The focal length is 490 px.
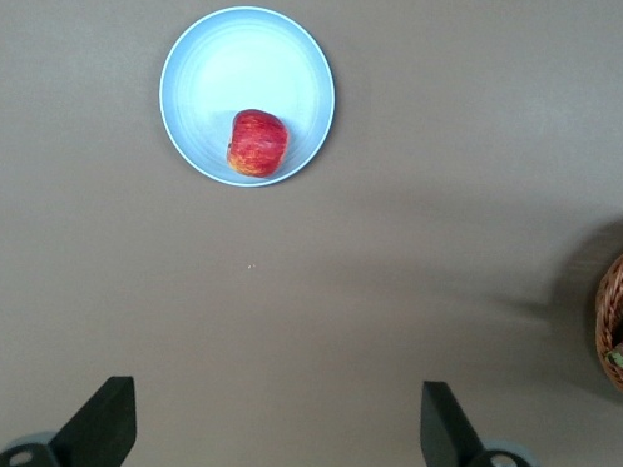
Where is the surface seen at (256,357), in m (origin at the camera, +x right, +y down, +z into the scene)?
(-0.073, 0.163, 0.642)

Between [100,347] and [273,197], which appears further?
[100,347]

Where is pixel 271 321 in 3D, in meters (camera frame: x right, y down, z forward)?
(-0.052, 0.113, 0.630)

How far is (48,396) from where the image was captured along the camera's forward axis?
0.655m

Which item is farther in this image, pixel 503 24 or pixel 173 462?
pixel 173 462

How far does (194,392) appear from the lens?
653mm

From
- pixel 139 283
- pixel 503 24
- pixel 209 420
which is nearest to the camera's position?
pixel 503 24

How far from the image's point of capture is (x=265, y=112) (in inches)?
22.32

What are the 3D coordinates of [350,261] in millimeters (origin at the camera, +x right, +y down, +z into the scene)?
(49, 34, 613)

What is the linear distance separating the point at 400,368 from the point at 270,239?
0.244 m

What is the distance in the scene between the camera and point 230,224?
60.2cm

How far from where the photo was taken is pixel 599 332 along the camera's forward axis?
1.862 ft

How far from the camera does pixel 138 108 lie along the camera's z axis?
0.571 metres

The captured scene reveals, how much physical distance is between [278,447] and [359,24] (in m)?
0.557

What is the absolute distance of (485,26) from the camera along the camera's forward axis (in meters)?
0.551

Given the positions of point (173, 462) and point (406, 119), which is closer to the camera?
point (406, 119)

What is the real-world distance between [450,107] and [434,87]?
31 millimetres

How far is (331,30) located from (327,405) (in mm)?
476

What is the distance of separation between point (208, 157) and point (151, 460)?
43.2 centimetres

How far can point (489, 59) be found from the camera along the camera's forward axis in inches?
22.00

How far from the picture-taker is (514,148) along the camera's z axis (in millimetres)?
581

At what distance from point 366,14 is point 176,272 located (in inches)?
15.21

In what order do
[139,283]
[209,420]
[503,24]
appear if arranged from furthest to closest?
[209,420], [139,283], [503,24]
